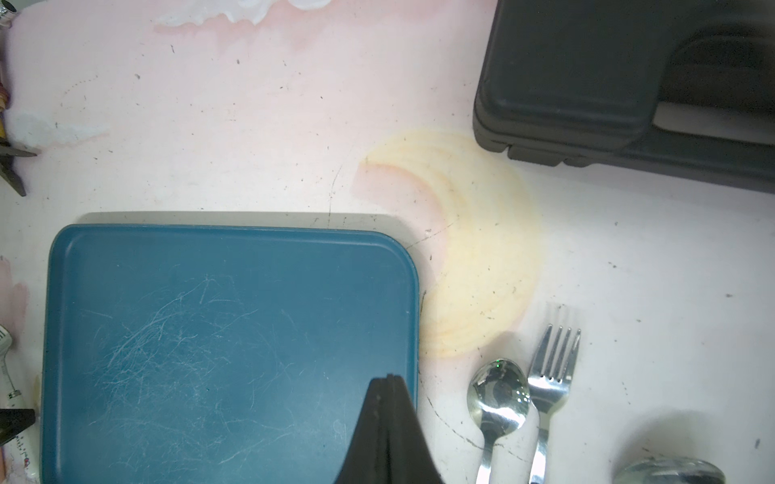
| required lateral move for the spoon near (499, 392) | Right. |
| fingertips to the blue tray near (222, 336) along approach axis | 4 inches. |
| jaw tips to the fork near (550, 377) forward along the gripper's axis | 2 inches. |
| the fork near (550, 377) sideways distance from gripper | 4 inches to the right. |
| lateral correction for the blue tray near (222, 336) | Left. |
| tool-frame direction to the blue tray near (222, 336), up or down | Down. |
